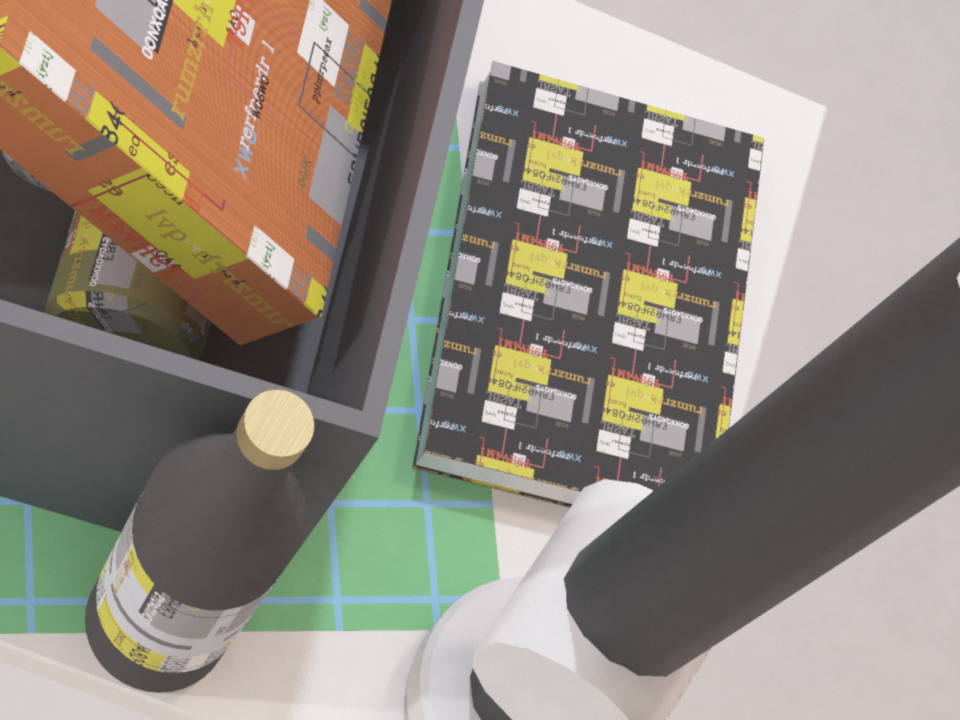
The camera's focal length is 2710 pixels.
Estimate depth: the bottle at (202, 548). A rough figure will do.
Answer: 1.2 m
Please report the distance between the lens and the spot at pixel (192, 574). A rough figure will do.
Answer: 1.2 m
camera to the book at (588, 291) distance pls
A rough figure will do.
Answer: 1.5 m
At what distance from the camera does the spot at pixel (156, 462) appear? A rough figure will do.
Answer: 1.3 m
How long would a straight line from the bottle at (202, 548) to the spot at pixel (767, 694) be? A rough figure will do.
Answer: 1.3 m
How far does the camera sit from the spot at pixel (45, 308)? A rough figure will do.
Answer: 1.5 m
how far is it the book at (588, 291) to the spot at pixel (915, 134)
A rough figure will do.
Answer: 1.2 m
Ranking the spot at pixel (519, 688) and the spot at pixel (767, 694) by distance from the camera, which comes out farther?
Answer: The spot at pixel (767, 694)
